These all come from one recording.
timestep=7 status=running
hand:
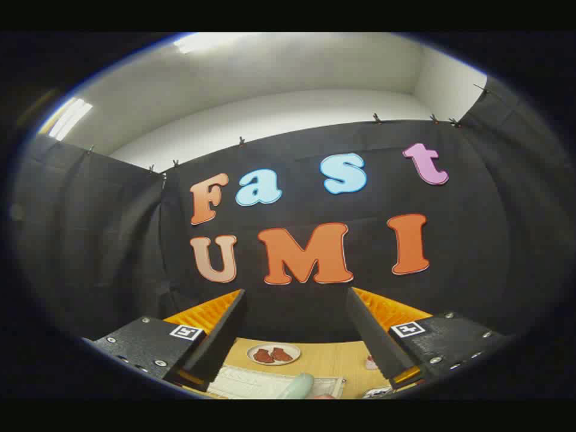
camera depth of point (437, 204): 60.7 centimetres.
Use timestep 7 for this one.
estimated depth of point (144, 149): 158.6 centimetres.
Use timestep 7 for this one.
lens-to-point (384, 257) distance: 62.7 centimetres.
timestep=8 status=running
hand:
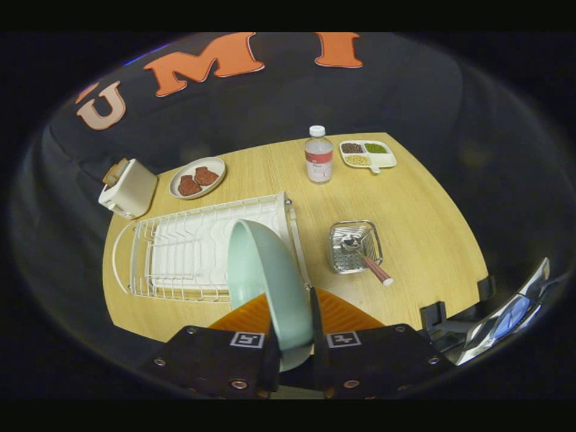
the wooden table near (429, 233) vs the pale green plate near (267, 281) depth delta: 29.1 centimetres.
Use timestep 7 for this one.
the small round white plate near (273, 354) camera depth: 59.9 centimetres.
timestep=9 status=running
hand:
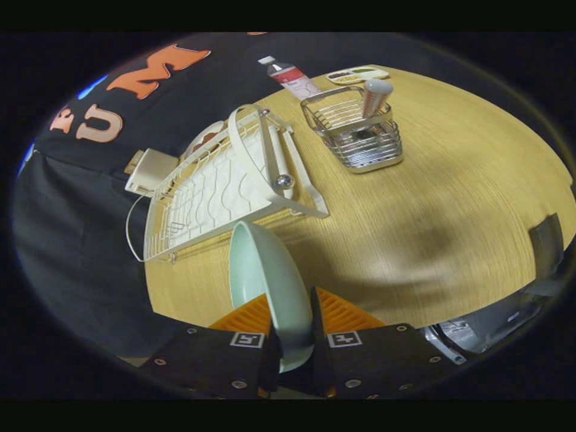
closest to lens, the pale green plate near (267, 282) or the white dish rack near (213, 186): The pale green plate.
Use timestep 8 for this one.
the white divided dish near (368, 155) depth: 52.2 centimetres.
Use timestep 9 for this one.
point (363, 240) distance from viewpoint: 21.6 centimetres.
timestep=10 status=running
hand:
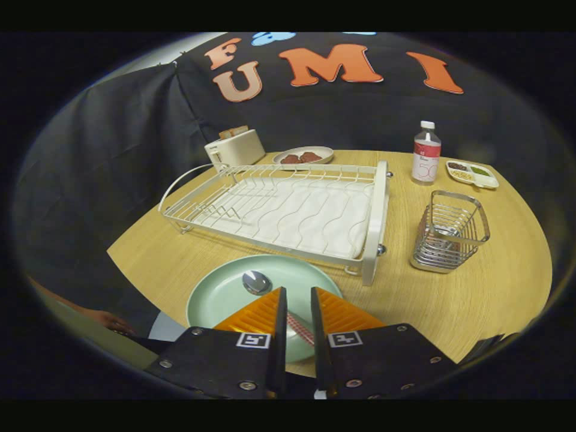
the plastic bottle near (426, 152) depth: 32.1 centimetres.
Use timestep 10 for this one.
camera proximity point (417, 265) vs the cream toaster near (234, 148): Point (417, 265).
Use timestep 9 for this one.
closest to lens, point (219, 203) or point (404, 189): Point (404, 189).
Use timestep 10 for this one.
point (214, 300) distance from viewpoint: 25.1 centimetres.
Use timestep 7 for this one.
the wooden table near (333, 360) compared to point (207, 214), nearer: The wooden table near (333, 360).
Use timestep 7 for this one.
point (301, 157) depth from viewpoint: 82.3 centimetres.
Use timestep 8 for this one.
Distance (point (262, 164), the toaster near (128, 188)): 43.3 centimetres.
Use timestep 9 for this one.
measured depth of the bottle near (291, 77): 30.0 centimetres.
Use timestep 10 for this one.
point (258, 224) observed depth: 41.0 centimetres.
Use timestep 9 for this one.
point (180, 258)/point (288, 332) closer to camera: Point (288, 332).
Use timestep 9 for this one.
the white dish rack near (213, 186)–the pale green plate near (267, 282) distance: 37.0 centimetres.
